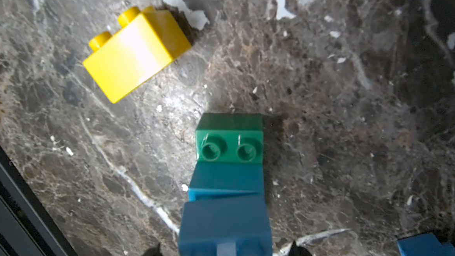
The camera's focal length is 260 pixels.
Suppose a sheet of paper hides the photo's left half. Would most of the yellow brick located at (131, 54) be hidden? yes
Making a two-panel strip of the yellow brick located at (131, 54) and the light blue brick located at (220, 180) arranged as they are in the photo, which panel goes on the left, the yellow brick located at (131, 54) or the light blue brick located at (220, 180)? the yellow brick
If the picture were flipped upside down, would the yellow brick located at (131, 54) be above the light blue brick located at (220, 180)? no
